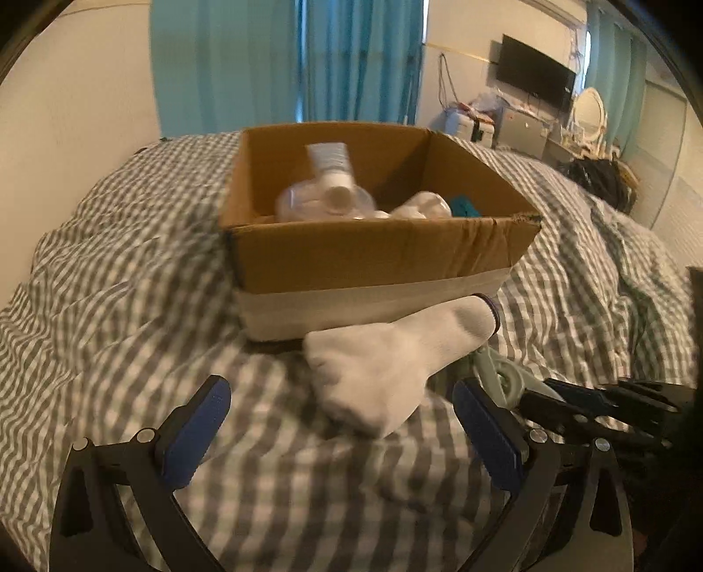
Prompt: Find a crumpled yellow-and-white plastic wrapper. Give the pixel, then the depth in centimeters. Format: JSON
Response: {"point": null, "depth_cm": null}

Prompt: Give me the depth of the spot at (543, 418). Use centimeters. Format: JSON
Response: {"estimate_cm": 11.3}

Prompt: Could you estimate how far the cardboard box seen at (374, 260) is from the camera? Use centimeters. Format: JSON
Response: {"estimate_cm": 13.5}

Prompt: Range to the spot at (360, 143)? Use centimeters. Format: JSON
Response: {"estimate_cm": 25.2}

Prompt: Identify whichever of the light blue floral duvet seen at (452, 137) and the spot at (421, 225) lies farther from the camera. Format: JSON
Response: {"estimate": null}

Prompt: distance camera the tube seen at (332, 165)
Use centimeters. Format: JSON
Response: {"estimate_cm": 15.2}

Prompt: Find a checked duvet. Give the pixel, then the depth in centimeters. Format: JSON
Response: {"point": [131, 308], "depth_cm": 17.7}

